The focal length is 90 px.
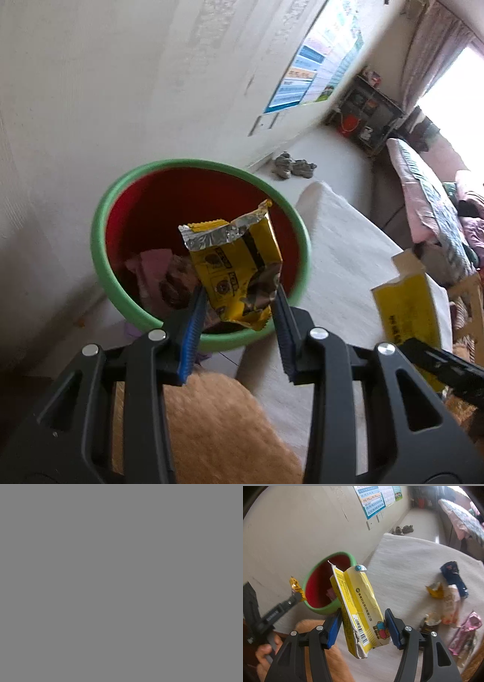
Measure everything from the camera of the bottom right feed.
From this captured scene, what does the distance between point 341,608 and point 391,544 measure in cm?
29.6

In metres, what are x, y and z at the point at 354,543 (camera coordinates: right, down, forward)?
(-0.062, -0.318, 0.614)

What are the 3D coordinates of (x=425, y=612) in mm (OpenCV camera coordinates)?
(147, 57, 175)

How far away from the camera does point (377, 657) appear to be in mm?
164

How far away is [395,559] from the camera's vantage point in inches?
10.51

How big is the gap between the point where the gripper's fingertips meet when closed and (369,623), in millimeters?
29

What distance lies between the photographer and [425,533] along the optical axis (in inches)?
33.49

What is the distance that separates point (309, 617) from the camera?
52.2 centimetres

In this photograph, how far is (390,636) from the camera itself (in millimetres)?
95

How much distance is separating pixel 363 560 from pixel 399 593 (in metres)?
0.61

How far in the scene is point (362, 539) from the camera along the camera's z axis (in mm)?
650

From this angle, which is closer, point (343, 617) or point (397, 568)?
point (343, 617)

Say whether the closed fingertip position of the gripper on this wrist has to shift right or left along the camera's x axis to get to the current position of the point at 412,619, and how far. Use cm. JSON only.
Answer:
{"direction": "right", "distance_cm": 11.0}

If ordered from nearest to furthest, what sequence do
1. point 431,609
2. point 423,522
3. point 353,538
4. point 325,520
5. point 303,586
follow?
1. point 431,609
2. point 303,586
3. point 325,520
4. point 353,538
5. point 423,522

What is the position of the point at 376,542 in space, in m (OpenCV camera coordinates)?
(0.132, -0.444, 0.819)

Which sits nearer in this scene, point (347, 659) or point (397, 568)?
point (347, 659)

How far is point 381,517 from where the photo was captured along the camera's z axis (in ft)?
2.34

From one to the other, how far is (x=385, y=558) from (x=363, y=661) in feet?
0.98

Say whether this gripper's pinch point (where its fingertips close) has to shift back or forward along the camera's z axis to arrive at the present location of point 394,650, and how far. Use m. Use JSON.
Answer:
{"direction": "forward", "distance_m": 0.033}

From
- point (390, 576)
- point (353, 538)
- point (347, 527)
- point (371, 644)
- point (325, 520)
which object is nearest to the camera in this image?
point (371, 644)

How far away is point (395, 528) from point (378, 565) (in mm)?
1111

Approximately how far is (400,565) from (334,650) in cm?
28.8

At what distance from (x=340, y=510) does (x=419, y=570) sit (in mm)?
531

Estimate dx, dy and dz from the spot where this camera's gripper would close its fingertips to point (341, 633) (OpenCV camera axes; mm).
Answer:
(-57, 84, 88)

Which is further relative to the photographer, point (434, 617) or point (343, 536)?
point (343, 536)

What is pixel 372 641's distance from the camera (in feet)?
0.31

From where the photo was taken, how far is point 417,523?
3.234ft
